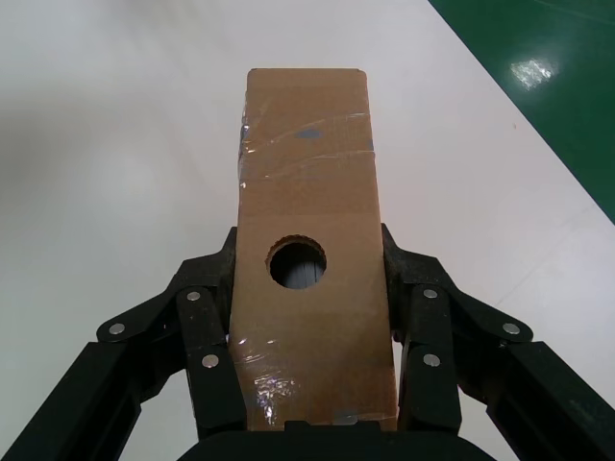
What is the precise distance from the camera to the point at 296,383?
0.125m

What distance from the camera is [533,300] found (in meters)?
0.381

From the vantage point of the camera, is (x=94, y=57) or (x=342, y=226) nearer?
(x=342, y=226)

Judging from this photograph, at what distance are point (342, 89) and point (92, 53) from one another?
1.632 feet

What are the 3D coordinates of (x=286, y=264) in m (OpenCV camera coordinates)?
(-0.008, 0.012, 0.153)

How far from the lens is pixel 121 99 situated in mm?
499

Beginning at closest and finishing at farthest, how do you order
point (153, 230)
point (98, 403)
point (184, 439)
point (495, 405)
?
point (98, 403) → point (495, 405) → point (184, 439) → point (153, 230)

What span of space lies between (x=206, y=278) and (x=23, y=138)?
487 mm

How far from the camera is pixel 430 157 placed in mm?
446

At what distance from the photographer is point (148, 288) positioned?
1.312 feet

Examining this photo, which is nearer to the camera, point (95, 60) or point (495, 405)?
point (495, 405)

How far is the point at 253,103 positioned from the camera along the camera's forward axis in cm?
17.0

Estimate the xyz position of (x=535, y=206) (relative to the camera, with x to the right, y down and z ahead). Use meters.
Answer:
(0.221, -0.024, 0.419)

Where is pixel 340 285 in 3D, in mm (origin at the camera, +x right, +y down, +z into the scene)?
(11, 18, 139)

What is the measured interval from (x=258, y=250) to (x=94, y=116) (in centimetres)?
44.5

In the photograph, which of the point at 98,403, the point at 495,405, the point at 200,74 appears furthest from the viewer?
the point at 200,74

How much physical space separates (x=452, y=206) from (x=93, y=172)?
387mm

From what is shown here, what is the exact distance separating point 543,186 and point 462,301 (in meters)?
0.367

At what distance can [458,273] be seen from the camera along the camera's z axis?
1.294 ft

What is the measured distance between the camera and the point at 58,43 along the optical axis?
0.544 meters

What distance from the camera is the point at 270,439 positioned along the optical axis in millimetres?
72

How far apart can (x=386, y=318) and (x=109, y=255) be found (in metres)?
0.361

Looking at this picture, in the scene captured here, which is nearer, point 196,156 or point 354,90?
point 354,90
